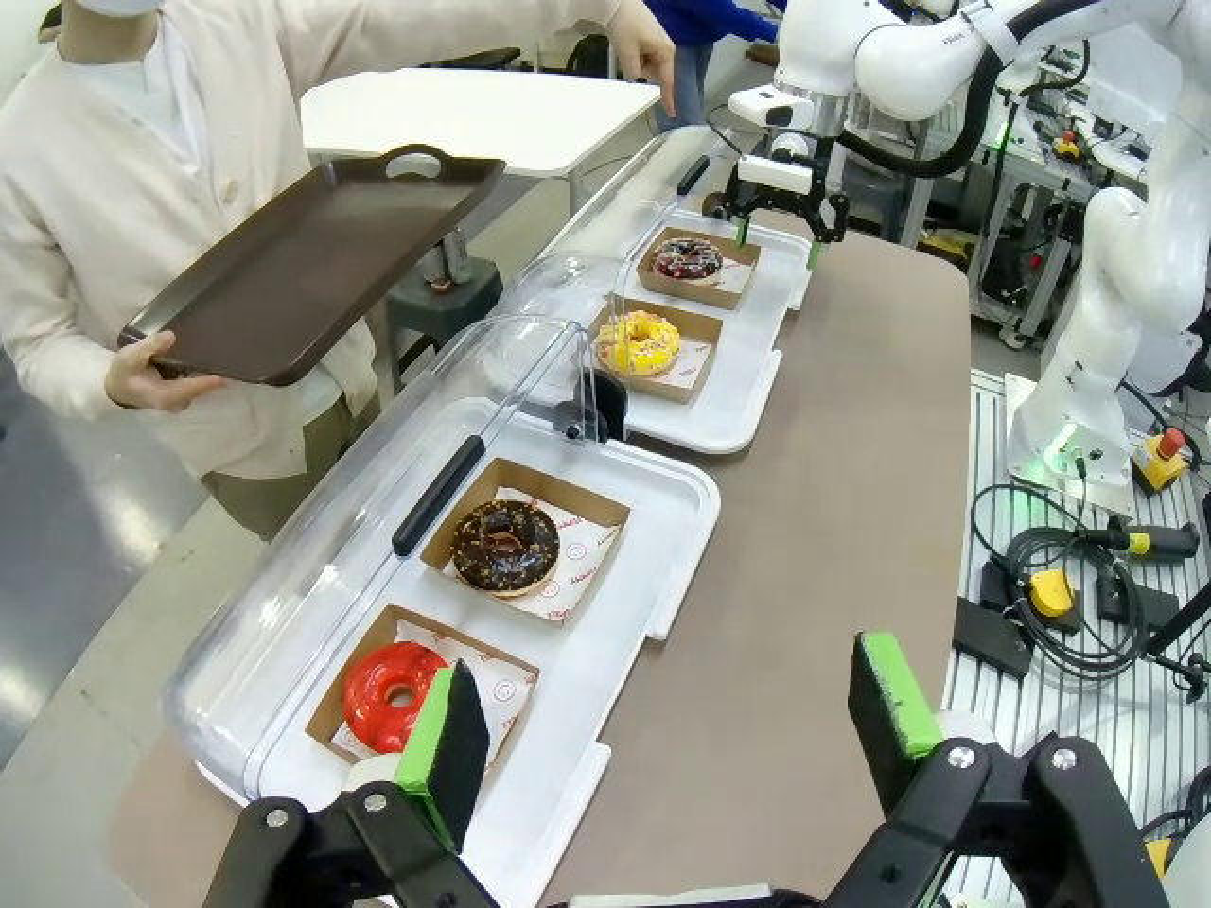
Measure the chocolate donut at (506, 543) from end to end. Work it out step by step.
Physical size ~ 9.1 cm
Opposite edges: (453, 548), (559, 548)
Size in pixels = 559 - 453 = 106 px
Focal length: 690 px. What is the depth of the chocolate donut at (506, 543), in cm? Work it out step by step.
Distance = focal length * physical size / size in pixels = 690 * 9.1 / 106 = 59.2 cm
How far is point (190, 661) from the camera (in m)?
0.35
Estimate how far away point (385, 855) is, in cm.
8.1
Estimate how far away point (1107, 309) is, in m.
0.70
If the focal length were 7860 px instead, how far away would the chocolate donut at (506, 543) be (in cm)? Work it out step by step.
Distance = focal length * physical size / size in pixels = 7860 * 9.1 / 106 = 674.8 cm
